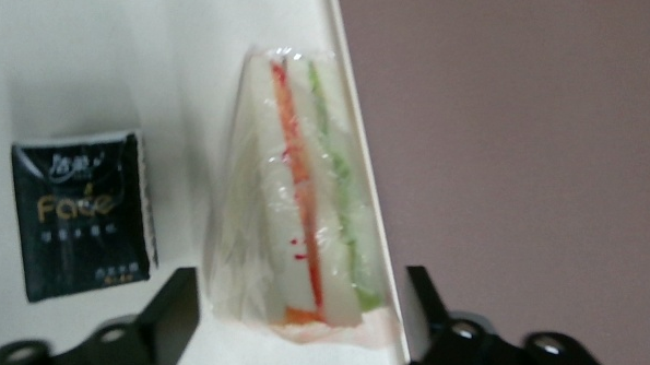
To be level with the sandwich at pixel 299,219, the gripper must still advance 5.1 cm.
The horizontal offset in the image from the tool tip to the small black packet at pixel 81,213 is 10.6 cm to the left.
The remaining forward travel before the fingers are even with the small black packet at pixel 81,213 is 3.9 cm.
